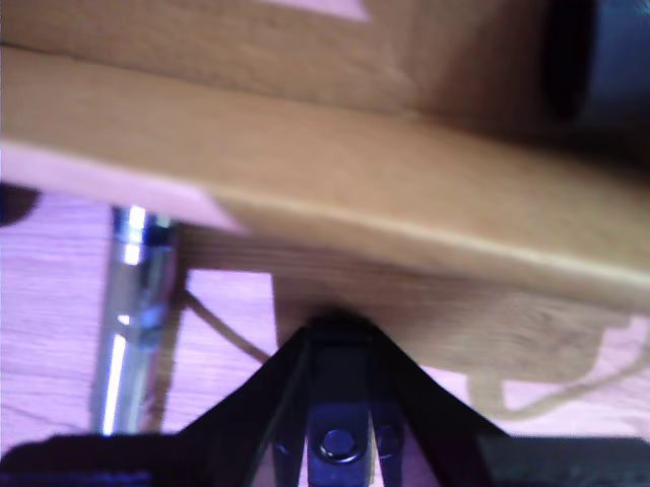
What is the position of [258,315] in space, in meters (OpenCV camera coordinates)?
(-0.022, 0.022, 0.139)

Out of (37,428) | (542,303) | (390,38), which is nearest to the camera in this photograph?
(390,38)

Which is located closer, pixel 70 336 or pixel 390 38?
pixel 390 38

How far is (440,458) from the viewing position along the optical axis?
6.9 centimetres

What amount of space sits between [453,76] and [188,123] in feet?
0.21

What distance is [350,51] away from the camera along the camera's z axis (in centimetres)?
10.7

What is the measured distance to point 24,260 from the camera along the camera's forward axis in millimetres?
139

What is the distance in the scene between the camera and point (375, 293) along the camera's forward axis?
13.2 cm

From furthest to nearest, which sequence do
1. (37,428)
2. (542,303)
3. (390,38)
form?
(37,428) > (542,303) > (390,38)

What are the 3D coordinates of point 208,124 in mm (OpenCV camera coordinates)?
(-20, -19, 74)

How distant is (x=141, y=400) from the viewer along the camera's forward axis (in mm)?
137

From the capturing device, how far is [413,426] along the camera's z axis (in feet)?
0.27

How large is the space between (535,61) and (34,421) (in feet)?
0.63

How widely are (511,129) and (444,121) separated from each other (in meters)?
0.02

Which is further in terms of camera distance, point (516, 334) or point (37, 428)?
point (37, 428)

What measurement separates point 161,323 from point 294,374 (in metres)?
0.05

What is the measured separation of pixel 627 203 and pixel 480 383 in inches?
3.22

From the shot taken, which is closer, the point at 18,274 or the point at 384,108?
the point at 384,108

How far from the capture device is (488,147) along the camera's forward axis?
0.10 m

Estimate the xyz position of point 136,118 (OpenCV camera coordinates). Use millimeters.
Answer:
(-29, -19, 70)

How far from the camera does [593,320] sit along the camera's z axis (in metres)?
0.13

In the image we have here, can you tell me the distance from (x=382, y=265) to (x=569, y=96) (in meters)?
0.06

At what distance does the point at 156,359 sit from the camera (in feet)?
0.45
